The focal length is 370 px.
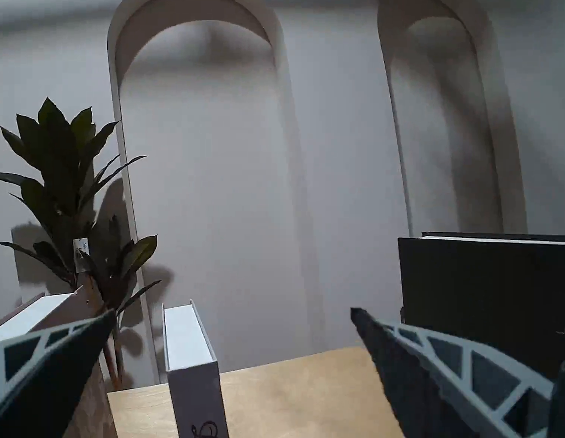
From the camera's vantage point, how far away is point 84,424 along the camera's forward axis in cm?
24.4

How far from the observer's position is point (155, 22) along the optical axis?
65.37 inches

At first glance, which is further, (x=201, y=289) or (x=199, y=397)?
(x=201, y=289)

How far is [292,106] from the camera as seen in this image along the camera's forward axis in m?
1.670

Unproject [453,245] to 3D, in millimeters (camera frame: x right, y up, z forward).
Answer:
(159, -25, 341)

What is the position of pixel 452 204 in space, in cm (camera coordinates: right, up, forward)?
(97.6, 8.2, 210.9)

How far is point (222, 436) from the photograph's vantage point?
20.6 centimetres

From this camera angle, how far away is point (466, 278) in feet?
1.084

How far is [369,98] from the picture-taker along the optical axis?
175.6 centimetres

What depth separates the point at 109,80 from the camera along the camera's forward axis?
4.686 feet

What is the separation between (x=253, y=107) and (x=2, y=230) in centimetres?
132.8

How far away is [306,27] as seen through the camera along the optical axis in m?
1.671

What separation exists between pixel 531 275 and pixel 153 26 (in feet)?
6.176

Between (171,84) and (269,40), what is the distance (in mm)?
552

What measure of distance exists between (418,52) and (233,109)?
3.729 feet

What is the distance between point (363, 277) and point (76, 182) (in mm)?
1317

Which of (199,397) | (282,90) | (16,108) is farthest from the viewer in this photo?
(282,90)

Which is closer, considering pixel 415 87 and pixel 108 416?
pixel 108 416

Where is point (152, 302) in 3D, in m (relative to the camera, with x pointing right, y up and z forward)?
(-0.616, -0.400, 1.668)

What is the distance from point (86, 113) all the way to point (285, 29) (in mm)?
998

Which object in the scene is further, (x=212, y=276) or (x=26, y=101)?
(x=212, y=276)

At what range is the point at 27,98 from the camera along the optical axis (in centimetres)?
133.3

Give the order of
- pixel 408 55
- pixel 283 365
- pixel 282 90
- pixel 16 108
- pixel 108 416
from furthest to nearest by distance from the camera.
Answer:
pixel 408 55 > pixel 282 90 > pixel 16 108 > pixel 283 365 > pixel 108 416
